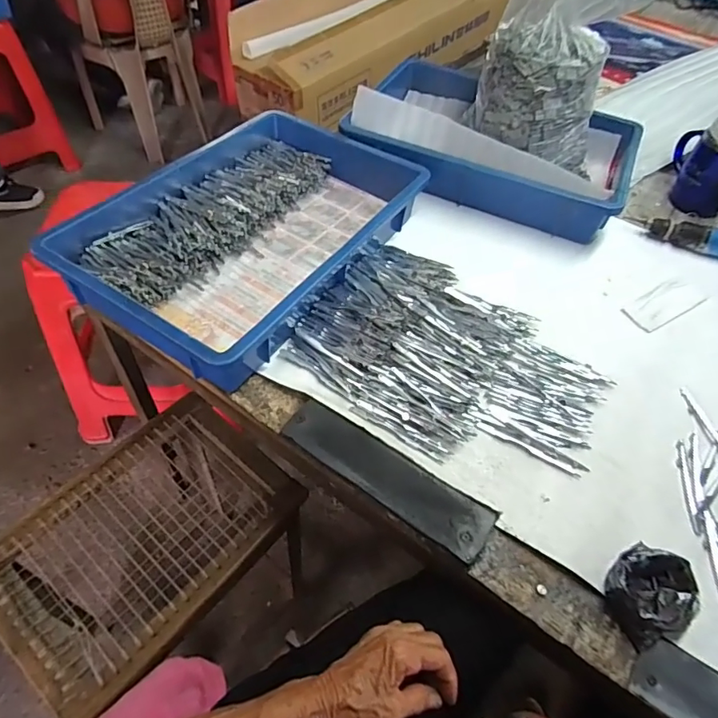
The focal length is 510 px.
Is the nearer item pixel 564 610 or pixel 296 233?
pixel 564 610

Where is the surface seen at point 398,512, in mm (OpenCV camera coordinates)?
(36, 140, 462)

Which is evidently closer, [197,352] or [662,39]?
[197,352]

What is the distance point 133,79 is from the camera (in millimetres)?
1917

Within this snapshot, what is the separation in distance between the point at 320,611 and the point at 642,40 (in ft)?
6.091

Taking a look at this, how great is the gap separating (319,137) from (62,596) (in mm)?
732

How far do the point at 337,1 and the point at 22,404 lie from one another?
141.9cm

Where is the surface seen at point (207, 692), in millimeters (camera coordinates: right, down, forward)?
(-160, 351, 538)

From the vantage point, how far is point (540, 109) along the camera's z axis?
29.88 inches

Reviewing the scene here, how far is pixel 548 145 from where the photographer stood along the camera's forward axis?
0.801 m

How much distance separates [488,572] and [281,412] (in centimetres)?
24.9

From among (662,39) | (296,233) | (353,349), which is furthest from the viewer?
(662,39)

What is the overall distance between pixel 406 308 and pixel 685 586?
1.231 feet

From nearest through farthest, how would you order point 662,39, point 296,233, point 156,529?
1. point 156,529
2. point 296,233
3. point 662,39

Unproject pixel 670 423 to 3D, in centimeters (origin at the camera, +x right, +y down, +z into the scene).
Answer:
(34.1, 7.0, 55.6)

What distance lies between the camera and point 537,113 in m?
0.763

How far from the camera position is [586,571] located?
0.445m

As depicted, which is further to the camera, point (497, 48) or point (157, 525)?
point (497, 48)

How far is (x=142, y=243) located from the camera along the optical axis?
631 millimetres

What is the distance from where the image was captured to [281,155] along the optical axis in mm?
791

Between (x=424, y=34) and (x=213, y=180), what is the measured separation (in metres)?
1.319

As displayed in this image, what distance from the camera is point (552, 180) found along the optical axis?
746 mm

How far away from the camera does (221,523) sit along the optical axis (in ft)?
2.086
